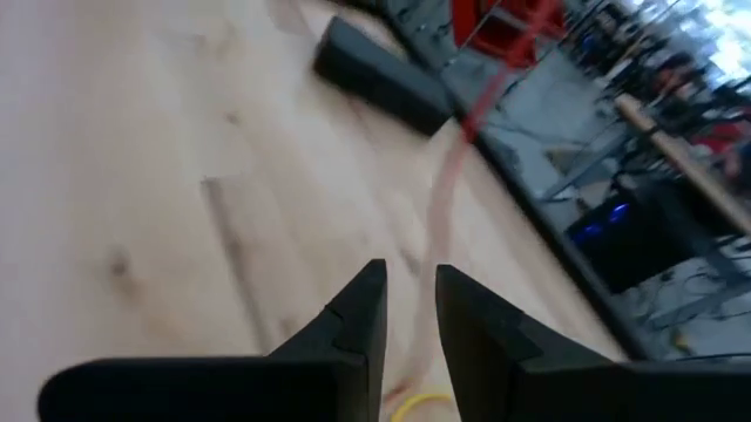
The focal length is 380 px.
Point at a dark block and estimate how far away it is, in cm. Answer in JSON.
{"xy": [356, 65], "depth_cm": 38.4}
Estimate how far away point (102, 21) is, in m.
0.270
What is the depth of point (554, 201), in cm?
266.7
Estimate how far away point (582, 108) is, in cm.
404.6
